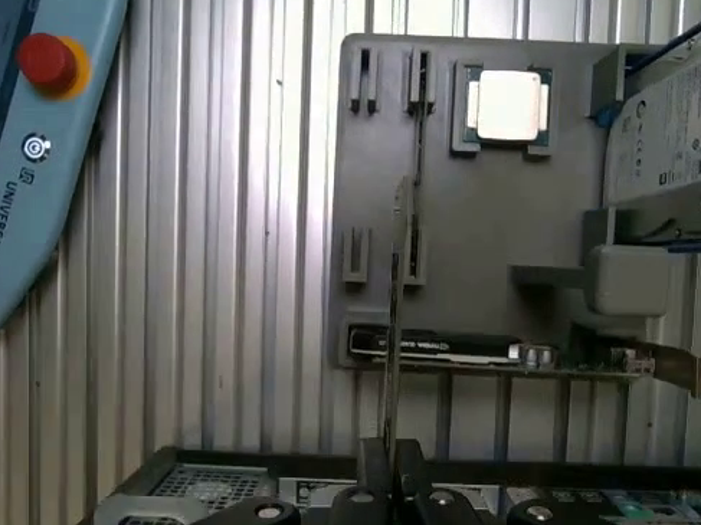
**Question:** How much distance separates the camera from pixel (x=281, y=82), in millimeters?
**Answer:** 379 mm

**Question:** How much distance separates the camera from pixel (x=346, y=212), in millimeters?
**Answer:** 371 mm

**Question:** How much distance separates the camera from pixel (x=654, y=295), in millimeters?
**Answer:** 231 mm

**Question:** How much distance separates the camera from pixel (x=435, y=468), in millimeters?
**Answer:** 361 mm

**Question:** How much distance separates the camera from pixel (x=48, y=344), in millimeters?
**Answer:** 378 mm

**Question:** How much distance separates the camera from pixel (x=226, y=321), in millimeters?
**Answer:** 377 mm

